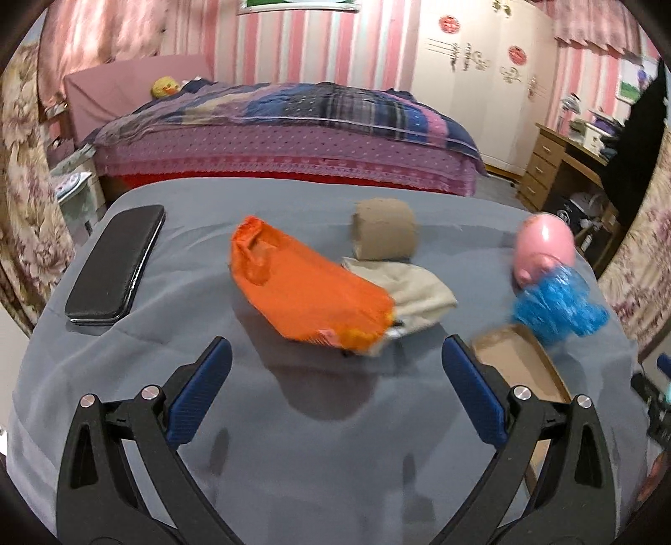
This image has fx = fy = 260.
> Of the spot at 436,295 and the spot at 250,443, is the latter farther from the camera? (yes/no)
No.
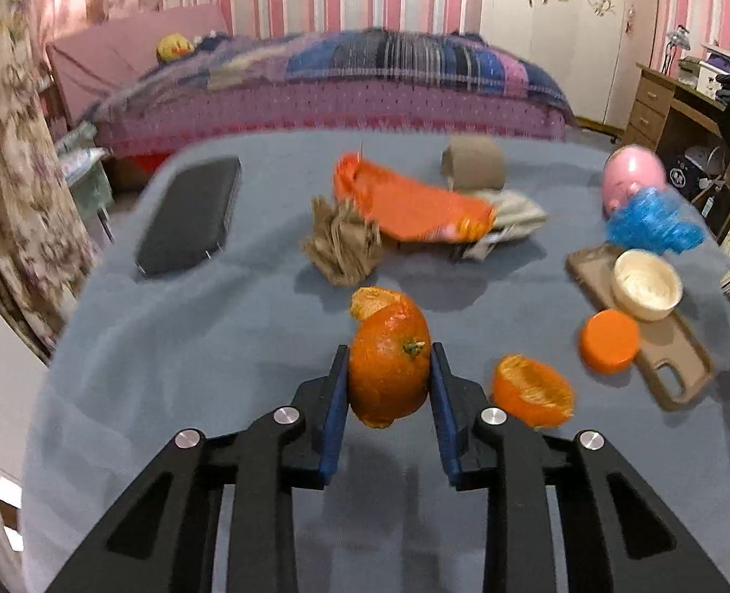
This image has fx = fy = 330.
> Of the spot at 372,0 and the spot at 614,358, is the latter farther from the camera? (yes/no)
No.
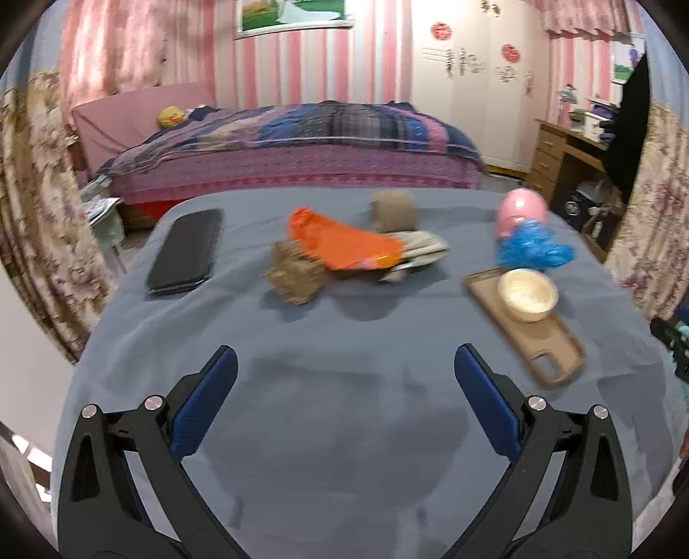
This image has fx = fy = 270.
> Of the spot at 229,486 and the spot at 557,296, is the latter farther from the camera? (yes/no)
Yes.
